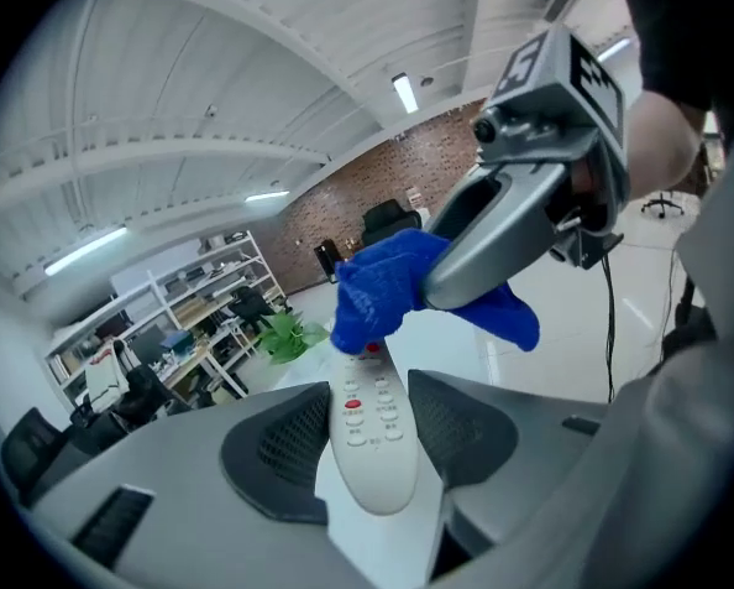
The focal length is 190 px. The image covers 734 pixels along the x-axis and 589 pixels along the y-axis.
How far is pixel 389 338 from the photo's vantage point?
1.792 feet

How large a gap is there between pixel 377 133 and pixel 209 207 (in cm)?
370.7

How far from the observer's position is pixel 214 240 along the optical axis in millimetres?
2579

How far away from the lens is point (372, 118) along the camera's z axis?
2.72m

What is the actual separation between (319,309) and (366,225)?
2432 mm

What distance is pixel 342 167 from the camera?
3758 millimetres

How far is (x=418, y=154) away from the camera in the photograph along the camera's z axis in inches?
125.21

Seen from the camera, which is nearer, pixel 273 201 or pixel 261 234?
pixel 273 201

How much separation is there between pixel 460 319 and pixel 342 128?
3.96m

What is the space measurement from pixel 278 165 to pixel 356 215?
6.698ft

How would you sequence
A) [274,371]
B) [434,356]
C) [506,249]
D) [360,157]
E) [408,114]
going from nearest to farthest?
1. [506,249]
2. [434,356]
3. [274,371]
4. [408,114]
5. [360,157]

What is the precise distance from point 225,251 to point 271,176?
6.114ft

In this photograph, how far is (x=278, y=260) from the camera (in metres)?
5.54

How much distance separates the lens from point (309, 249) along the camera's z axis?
5018mm

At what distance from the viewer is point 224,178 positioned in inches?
95.11

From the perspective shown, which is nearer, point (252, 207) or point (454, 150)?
point (454, 150)

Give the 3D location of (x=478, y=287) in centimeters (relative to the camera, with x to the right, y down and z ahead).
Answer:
(4.9, -0.3, 7.5)

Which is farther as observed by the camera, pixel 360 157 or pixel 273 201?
pixel 273 201

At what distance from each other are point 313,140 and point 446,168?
2685 mm

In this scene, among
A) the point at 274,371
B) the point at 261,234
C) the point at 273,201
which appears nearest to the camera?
the point at 274,371

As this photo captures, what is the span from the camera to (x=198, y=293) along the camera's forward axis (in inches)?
94.12

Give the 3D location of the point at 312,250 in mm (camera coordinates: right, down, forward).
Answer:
(-1544, -1223, 5016)

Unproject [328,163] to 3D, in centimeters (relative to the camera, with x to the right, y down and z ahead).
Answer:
(-92.1, -304.9, 374.3)
